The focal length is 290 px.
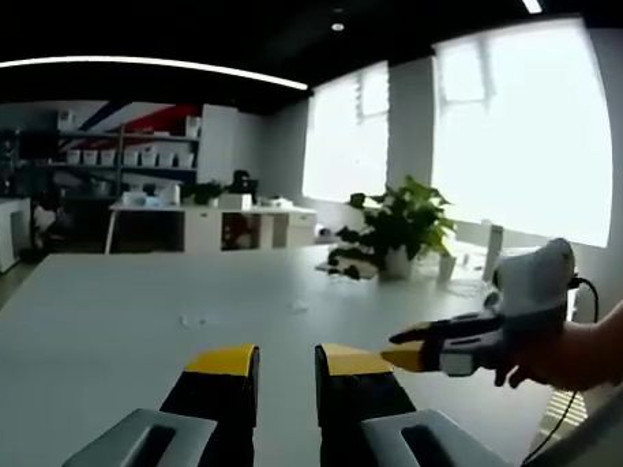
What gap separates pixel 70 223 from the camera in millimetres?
3112

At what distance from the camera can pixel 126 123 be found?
3712 mm

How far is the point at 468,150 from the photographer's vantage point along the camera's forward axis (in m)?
2.47

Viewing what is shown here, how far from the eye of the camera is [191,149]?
14.204 feet

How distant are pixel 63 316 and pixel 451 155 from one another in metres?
3.11

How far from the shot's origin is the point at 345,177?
3917 mm

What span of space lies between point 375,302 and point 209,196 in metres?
2.74

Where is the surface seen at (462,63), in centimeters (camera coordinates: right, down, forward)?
(167.9, -176.0, 237.2)

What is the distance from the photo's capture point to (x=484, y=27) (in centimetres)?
200.6

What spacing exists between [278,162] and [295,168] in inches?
20.87

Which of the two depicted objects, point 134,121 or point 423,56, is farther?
point 134,121

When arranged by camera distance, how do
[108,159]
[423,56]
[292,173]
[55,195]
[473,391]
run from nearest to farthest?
[473,391], [423,56], [55,195], [108,159], [292,173]

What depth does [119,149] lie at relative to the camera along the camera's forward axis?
11.751 feet

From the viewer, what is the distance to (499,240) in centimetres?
94.0

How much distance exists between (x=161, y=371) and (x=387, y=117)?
3.46 metres

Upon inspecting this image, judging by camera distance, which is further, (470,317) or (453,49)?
(453,49)

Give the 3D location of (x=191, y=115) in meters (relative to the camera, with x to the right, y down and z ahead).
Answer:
(-2.026, -2.036, 4.337)

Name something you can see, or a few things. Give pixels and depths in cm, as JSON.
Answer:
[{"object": "potted plant", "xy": [401, 226], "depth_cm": 99.0}, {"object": "table", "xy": [98, 349], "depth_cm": 36.2}]
